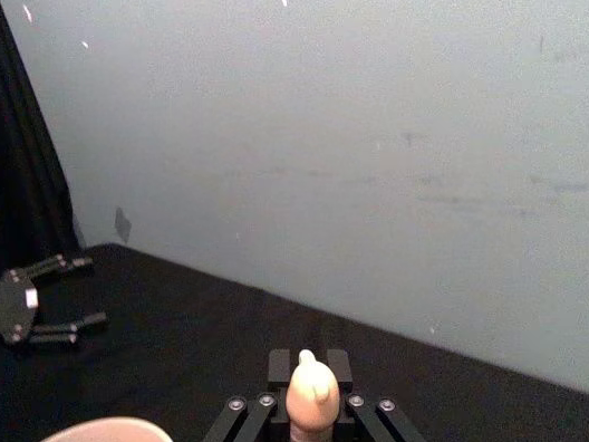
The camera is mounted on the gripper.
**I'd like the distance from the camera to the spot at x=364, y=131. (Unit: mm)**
Around 435 mm.

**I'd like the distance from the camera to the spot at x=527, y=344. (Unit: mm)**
Around 402 mm.

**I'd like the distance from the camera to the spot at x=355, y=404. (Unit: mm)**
Around 133 mm.

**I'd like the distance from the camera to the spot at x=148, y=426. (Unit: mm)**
Around 300 mm.

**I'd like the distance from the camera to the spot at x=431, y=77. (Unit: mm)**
Around 376 mm.

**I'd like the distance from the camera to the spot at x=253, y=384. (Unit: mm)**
Around 433 mm.

